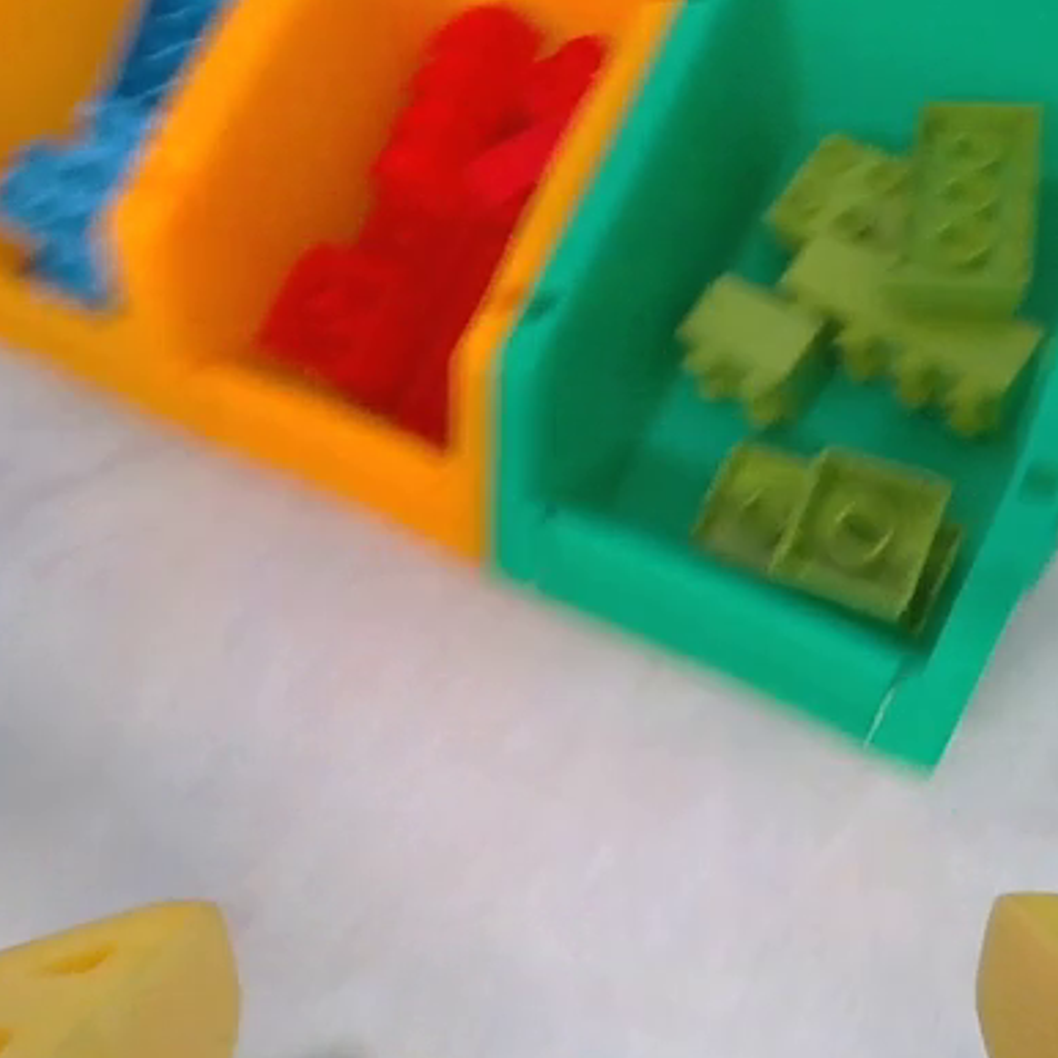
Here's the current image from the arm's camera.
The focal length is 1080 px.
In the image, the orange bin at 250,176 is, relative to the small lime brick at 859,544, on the left.
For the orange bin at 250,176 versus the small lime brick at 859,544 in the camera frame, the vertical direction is up.
